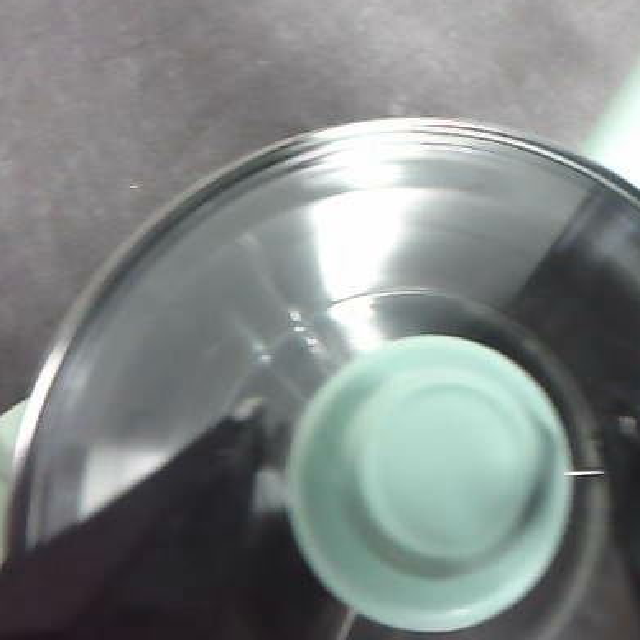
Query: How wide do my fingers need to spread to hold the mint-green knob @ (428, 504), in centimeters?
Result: 4.7 cm
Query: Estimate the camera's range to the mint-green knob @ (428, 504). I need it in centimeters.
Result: 11.3 cm
